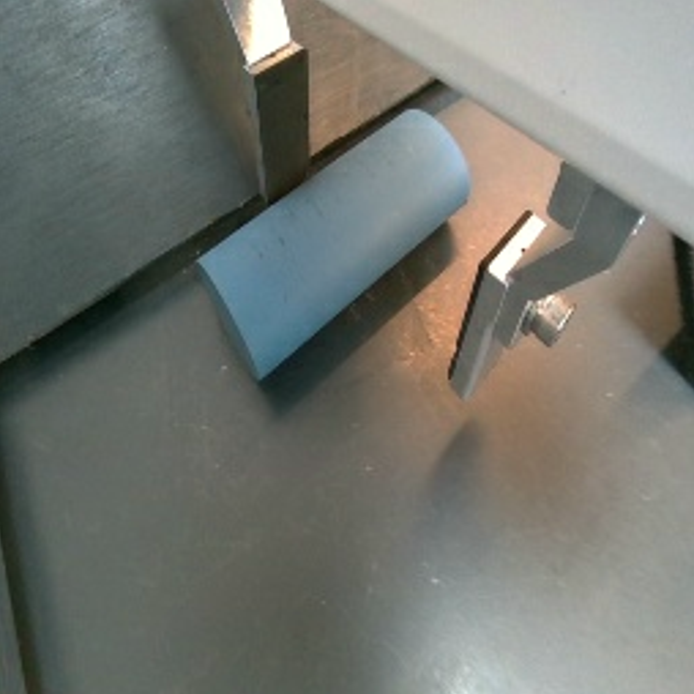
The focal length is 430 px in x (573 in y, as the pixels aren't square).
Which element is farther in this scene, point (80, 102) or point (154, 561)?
point (80, 102)

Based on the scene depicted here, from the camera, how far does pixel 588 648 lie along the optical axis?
115 millimetres

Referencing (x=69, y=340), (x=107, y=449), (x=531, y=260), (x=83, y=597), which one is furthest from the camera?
(x=69, y=340)

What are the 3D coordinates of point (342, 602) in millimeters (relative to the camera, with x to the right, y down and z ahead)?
(-1, 55, 121)

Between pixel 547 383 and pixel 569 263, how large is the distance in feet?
0.21

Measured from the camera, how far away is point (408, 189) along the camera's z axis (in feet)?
0.51

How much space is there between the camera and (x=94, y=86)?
0.15 meters

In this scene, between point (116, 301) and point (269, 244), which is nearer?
point (269, 244)

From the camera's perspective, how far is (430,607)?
0.395 feet

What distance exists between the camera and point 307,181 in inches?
6.37

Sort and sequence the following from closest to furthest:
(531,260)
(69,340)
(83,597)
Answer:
1. (531,260)
2. (83,597)
3. (69,340)

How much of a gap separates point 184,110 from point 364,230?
0.08m

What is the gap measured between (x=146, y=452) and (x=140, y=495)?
1.1cm

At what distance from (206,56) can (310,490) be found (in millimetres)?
134

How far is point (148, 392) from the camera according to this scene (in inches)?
6.02

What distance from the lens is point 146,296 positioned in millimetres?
172

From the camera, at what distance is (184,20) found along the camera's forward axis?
0.17 m

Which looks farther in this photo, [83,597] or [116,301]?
[116,301]

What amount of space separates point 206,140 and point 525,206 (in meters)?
0.14

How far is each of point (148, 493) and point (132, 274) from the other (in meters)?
0.07

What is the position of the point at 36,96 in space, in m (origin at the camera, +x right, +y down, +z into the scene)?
(-0.110, -0.067, 0.149)

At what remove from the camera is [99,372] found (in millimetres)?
157

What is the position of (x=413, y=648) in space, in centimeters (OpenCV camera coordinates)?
(1.8, 6.2, 11.6)
